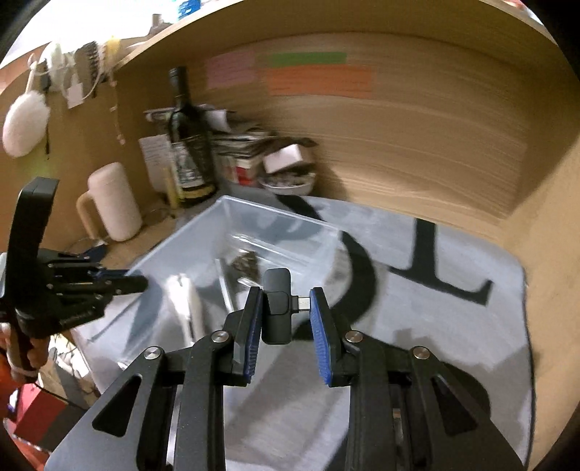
The distance between the lens and pixel (x=94, y=229) is 13.0 inches.
The direct distance between pixel (x=319, y=421) and pixel (x=94, y=229) works out to 19.1 inches.
Checking pixel (x=341, y=124) against pixel (x=374, y=289), the farther from the camera turns out to be pixel (x=341, y=124).
The nearer to the camera, of pixel (x=319, y=421) and pixel (x=254, y=298), is pixel (x=254, y=298).
Seen from the camera, pixel (x=364, y=397) lies at a depth of 1.8 inches.
The camera sees pixel (x=251, y=188) at a depth of 16.1 inches.
The segment joining pixel (x=341, y=124) and pixel (x=254, y=298) has a length of 15.0 inches.
As the crow flies, pixel (x=374, y=289) to pixel (x=251, y=188) is 11.1 inches.
